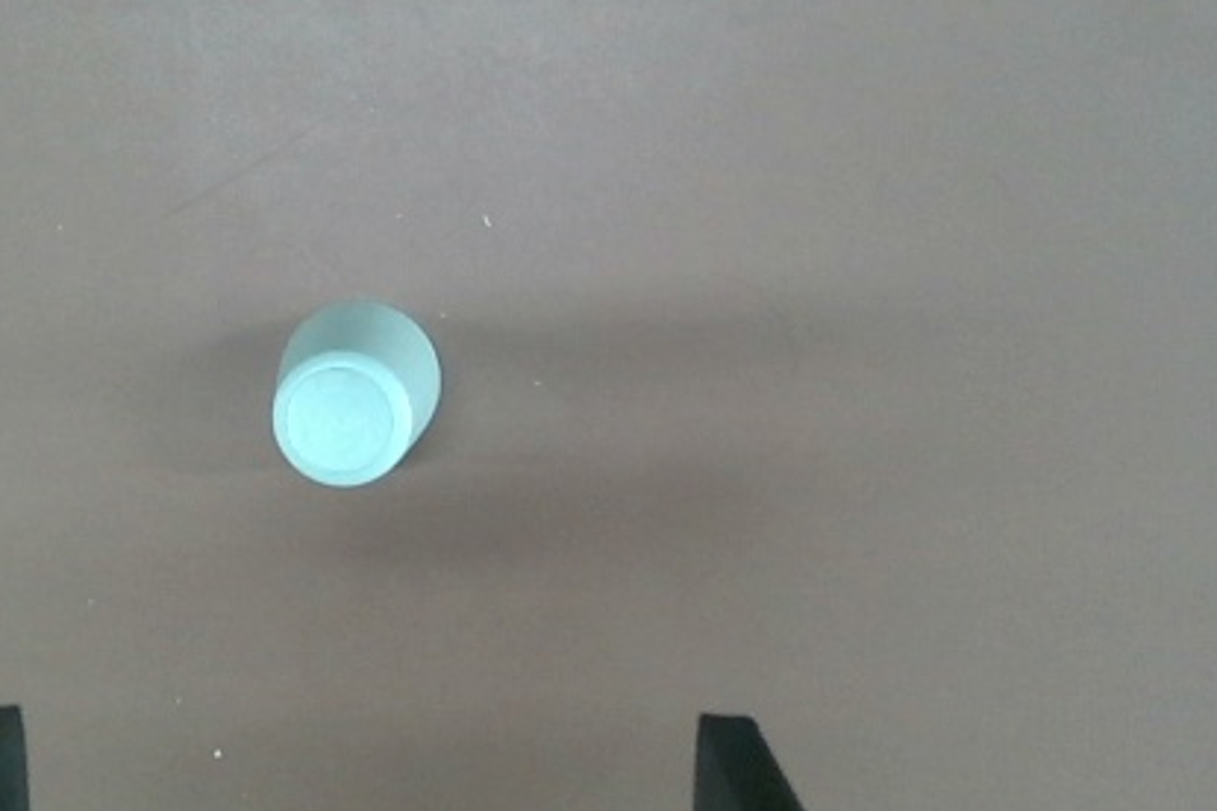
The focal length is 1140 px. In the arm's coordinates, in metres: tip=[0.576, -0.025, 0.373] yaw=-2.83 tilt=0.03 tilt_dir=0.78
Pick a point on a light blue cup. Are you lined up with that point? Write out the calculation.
Light blue cup: pixel (360, 374)
Going straight down, the gripper lands at: (436, 355)
Gap right in the image ~ -0.028 m
Gap up in the image ~ 0.005 m
Image right, in the arm's axes = (cos(yaw), sin(yaw)) = (cos(-2.83), sin(-2.83)) = (-0.952, -0.307)
Image up, in the arm's axes = (-sin(yaw), cos(yaw)) = (0.307, -0.952)
Move = gap right * image right + gap up * image up = -0.028 * (-0.952, -0.307) + 0.005 * (0.307, -0.952) = (0.028, 0.004) m
Goal = tip + move = (0.576, -0.025) + (0.028, 0.004) = (0.604, -0.021) m
Length of the move = sqrt(0.028**2 + 0.004**2) = 0.028 m
Lined up (within 0.02 m)? 0.028 >= 0.02, so no
